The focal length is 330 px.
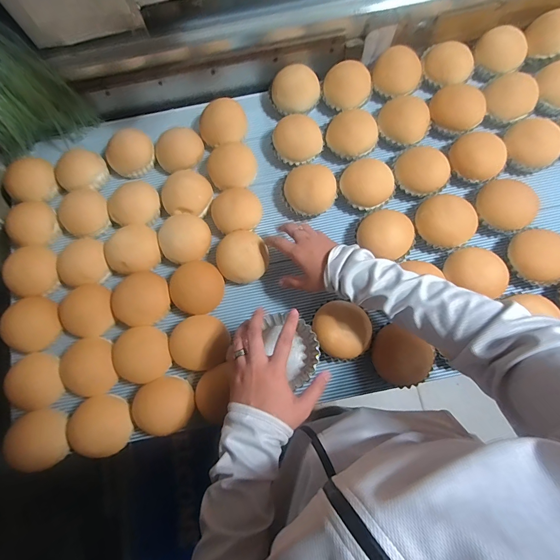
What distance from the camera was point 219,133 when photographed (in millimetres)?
610

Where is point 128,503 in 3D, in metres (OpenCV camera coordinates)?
(-0.523, 0.769, 1.126)

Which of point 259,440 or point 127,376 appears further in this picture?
point 127,376

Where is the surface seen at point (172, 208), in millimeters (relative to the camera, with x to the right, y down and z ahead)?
(-187, -124, 570)

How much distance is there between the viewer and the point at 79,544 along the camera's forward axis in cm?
115.1

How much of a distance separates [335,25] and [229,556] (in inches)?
31.83

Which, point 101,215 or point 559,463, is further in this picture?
point 101,215

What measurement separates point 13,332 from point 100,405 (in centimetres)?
18.2

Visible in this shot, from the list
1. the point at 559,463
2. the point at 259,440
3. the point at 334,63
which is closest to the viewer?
the point at 559,463

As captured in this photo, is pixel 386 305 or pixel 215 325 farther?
pixel 215 325

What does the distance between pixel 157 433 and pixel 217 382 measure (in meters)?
0.110

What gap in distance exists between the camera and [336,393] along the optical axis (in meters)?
0.528

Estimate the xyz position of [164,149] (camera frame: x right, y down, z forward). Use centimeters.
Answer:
(-21.3, -24.0, 60.3)

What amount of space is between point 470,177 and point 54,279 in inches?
29.27

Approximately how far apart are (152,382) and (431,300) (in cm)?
41.8

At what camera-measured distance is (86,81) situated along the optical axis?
0.579 meters

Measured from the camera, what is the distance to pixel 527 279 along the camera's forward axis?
0.531m

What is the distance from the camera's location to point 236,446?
354 millimetres

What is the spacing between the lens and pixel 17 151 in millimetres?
619

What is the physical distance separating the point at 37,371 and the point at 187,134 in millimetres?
476

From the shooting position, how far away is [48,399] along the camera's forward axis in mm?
518

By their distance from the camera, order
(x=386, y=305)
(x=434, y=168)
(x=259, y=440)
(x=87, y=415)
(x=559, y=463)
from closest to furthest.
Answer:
(x=559, y=463), (x=259, y=440), (x=386, y=305), (x=87, y=415), (x=434, y=168)

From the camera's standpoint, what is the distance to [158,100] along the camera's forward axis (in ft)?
2.151
